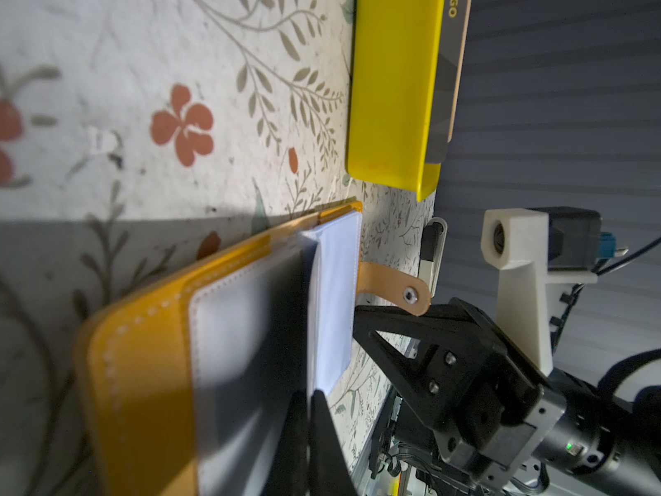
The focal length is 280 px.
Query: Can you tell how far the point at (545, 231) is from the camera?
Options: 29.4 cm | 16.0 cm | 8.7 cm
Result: 16.0 cm
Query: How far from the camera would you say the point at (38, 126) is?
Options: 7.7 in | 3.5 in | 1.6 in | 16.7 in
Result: 1.6 in
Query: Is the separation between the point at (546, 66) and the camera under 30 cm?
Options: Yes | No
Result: No
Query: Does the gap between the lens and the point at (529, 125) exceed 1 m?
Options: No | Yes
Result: No
